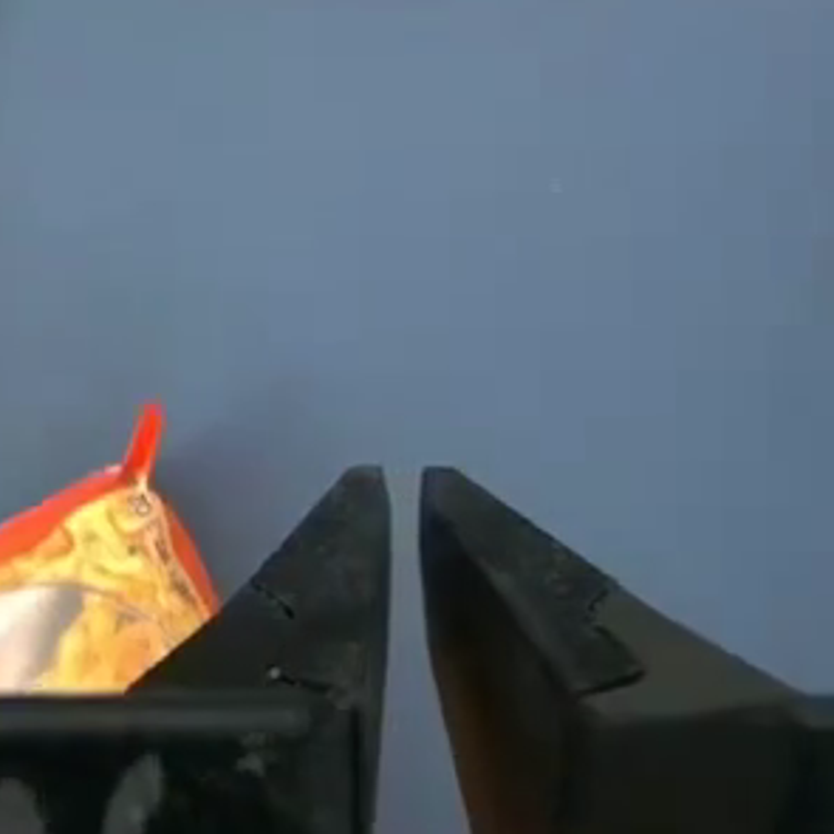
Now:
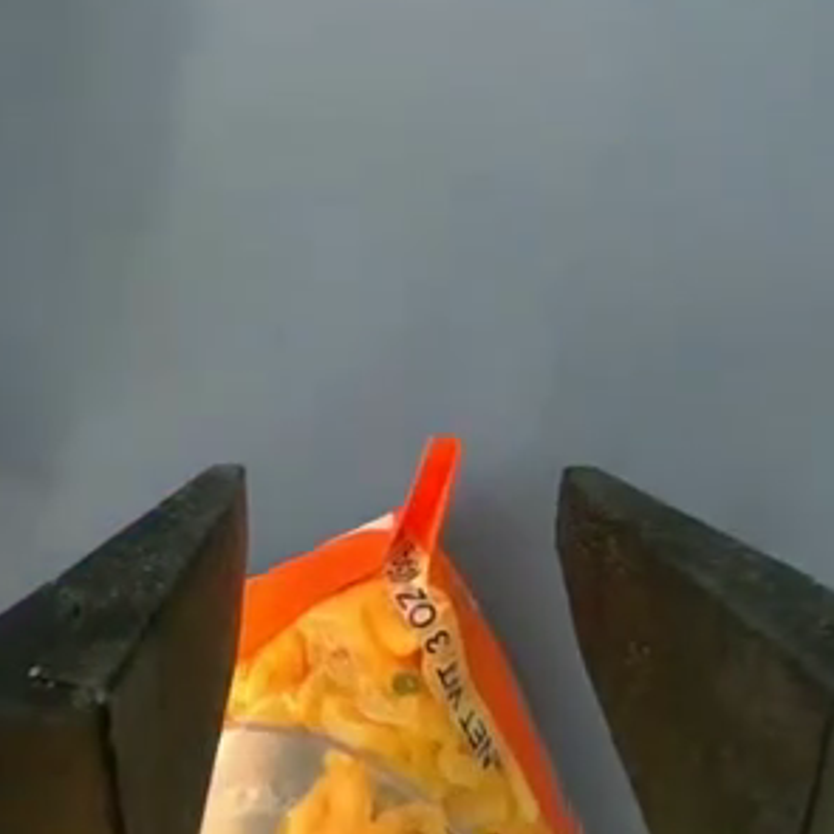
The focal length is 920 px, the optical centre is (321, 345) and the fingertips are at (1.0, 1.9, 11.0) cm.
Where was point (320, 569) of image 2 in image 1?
[76, 493]
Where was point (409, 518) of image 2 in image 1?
[132, 457]
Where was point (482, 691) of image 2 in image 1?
[179, 556]
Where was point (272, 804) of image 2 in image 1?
[52, 631]
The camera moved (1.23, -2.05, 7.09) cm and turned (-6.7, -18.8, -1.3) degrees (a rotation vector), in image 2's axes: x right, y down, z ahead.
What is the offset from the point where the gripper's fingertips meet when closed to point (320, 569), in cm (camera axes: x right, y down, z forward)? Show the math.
In image 1: (76, 493)
Lens distortion: small
Corrected for the turn = (76, 493) rotated by (6.7, 18.8, 1.3) degrees = (383, 378)
Disparity in y = 378 − 569 = -191 px
Pixels from centre = 378 − 345 = 33 px
Depth = (focal length × move down − pixels from centre × move ahead) ÷ disparity = (920 × (-2.05) − 33 × 7.09) ÷ (-191) = (-1886 − 233.97) ÷ (-191) = -2119.97 ÷ (-191) = 11.1 cm
Right of the camera = (x − centre x) × depth ÷ focal length = (320 − 321) × 11.1 ÷ 920 = 0.0 cm
Down from the camera = (y − centre y) × depth ÷ focal length = (569 − 345) × 11.1 ÷ 920 = 2.7 cm
From the fingertips = (right, down, depth) − fingertips = (0.0, 2.7, 11.1) − (1.0, 1.9, 11.0) = (-1.0, 0.8, 0.1) cm
Between the fingers? yes
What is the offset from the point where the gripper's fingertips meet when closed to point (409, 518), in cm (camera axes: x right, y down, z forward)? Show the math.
In image 1: (132, 457)
Lens distortion: small
Corrected for the turn = (132, 457) rotated by (6.7, 18.8, 1.3) degrees = (436, 346)
Disparity in y = 346 − 518 = -172 px
Pixels from centre = 346 − 345 = 1 px
Depth = (focal length × move down − pixels from centre × move ahead) ÷ disparity = (920 × (-2.05) − 1 × 7.09) ÷ (-172) = (-1886 − 7.09) ÷ (-172) = -1893.09 ÷ (-172) = 11.0 cm
Right of the camera = (x − centre x) × depth ÷ focal length = (409 − 321) × 11.0 ÷ 920 = 1.1 cm
Down from the camera = (y − centre y) × depth ÷ focal length = (518 − 345) × 11.0 ÷ 920 = 2.1 cm
From the fingertips = (right, down, depth) − fingertips = (1.1, 2.1, 11.0) − (1.0, 1.9, 11.0) = (0.1, 0.2, 0.0) cm
Between the fingers? yes
